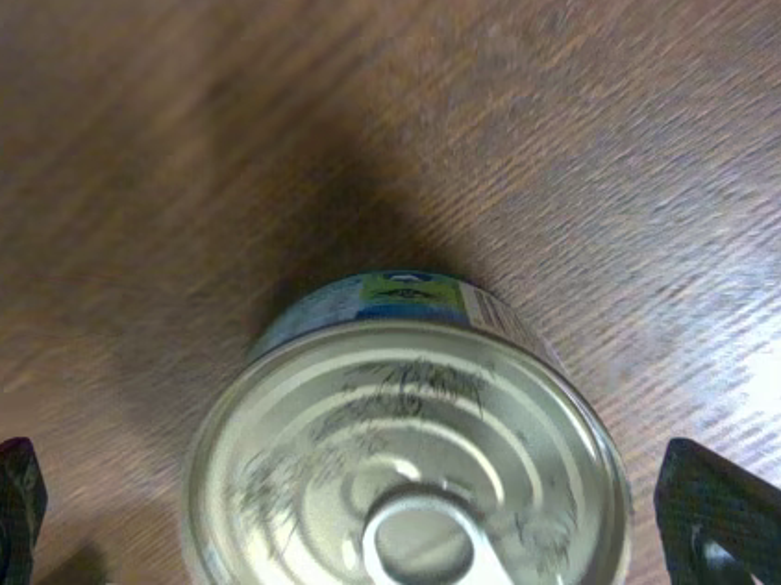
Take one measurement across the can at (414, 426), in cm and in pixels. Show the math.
Actual size ≈ 6.4 cm
Opposite edges: (200, 428), (601, 426)
Apparent size = sqrt((601 - 200)^2 + (428 - 426)^2) = 401 px
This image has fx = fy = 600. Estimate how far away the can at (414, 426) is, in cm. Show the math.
Distance from the camera = focal length * actual size / apparent size = 600 * 6.4 / 401 = 9.6 cm
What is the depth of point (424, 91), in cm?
11.8
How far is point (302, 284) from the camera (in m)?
0.13
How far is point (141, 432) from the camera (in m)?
0.14
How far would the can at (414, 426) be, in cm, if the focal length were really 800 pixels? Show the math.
Distance from the camera = focal length * actual size / apparent size = 800 * 6.4 / 401 = 12.8 cm
